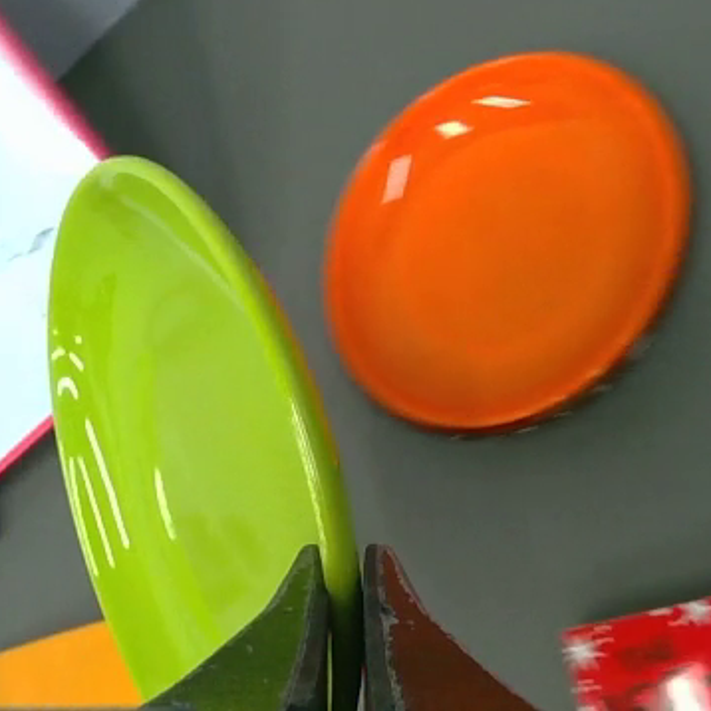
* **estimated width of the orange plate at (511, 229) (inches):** 6.0
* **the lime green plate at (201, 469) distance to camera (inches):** 7.7
